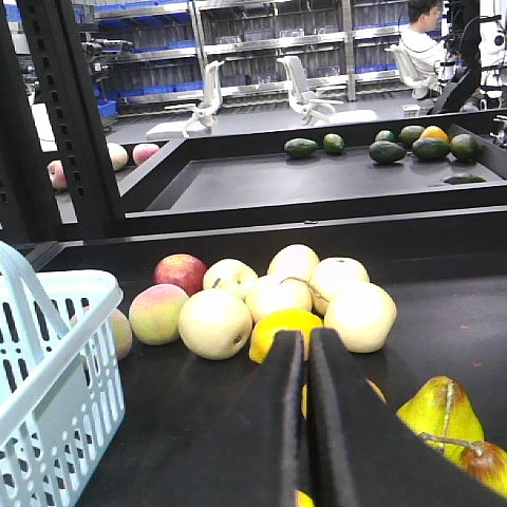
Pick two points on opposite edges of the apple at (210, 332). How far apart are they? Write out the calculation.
Physical span ≈ 8.0 cm
Opposite edges: (199, 355), (230, 293)
Span in the image = √((230 - 199)² + (355 - 293)²) = 69 px
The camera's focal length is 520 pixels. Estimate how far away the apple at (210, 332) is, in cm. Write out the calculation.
Distance = focal length · physical span / span in the image = 520 · 8.0 / 69 = 60.3 cm
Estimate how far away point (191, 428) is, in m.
0.525
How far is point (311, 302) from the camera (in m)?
0.661
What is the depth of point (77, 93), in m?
0.810
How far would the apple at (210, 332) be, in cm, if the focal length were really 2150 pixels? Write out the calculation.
Distance = focal length · physical span / span in the image = 2150 · 8.0 / 69 = 249.3 cm
